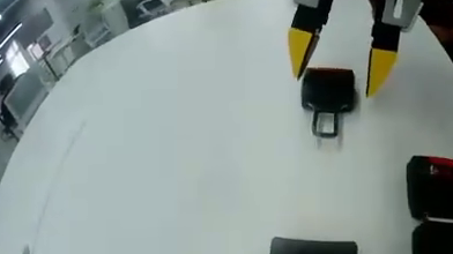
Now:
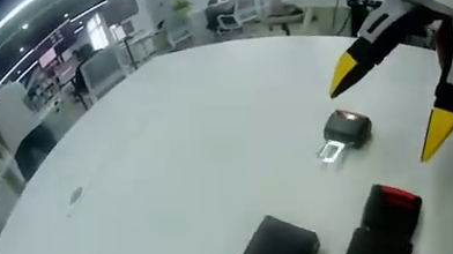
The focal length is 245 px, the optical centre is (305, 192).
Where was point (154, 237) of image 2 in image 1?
out of view
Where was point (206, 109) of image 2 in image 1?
[149, 92]
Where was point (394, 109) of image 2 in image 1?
hidden
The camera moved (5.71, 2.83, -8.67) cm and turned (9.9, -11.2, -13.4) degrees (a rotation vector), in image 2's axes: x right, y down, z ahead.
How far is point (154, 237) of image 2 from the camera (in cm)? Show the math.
Same point in image 1: out of view, so can't triangulate
Depth by eye ≈ 23.1 cm
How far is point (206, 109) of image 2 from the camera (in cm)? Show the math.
Same point in image 1: (149, 92)
Lens distortion: too large to triangulate
Depth by eye ≈ 38.0 cm
